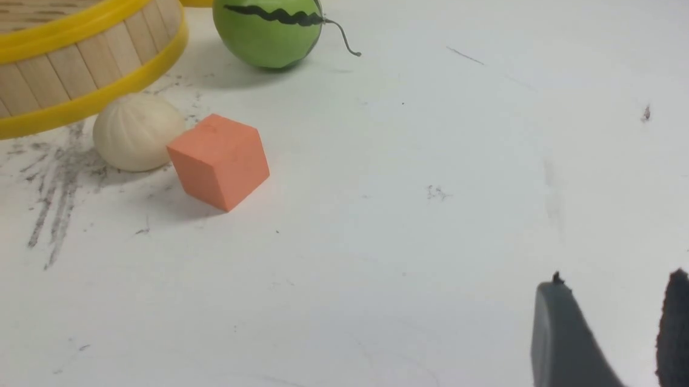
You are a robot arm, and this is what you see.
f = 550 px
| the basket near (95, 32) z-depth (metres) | 0.360 |
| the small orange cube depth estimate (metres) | 0.294 |
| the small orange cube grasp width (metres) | 0.055 |
